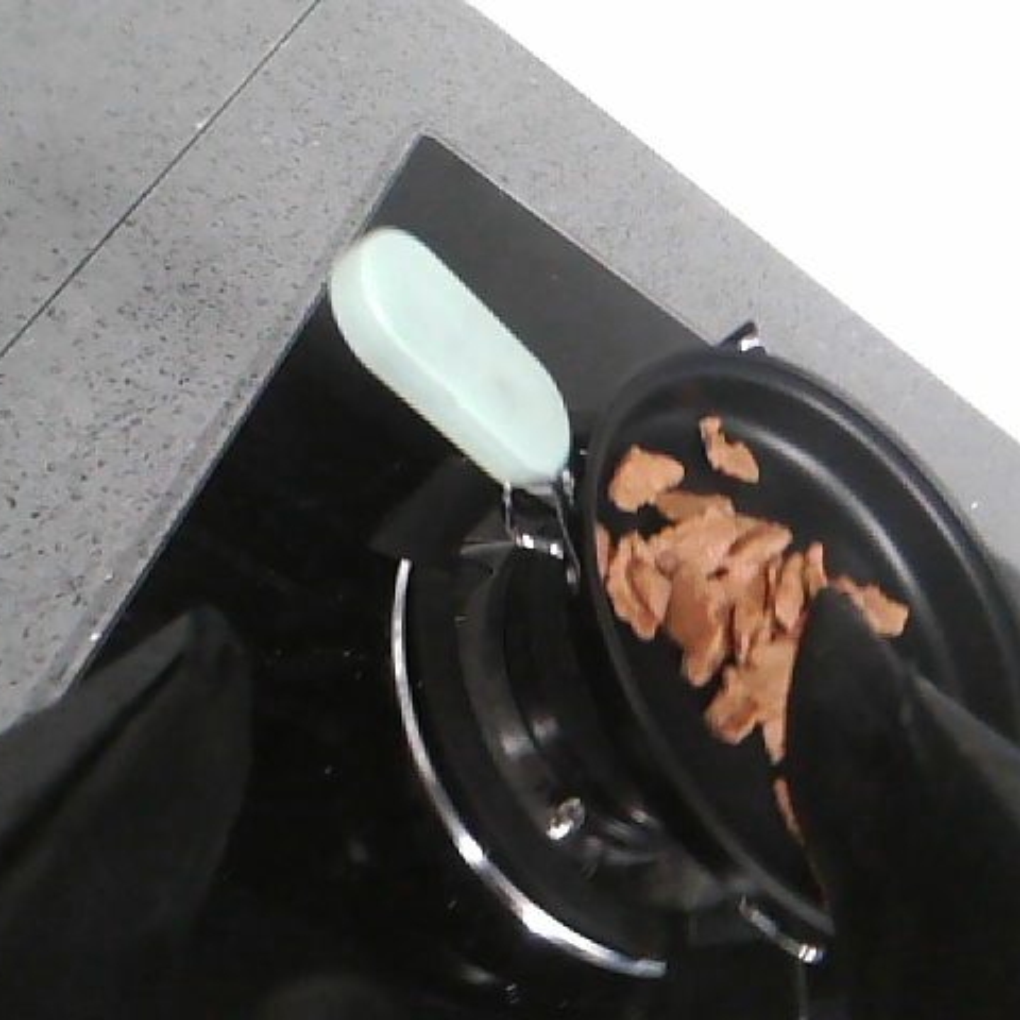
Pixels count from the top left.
Query: The pale handle: how long?
Result: 6 cm
Query: I'd like the distance from the camera to the pale handle.
Result: 20 cm
Query: How far from the camera would you say the pan is?
Result: 35 cm
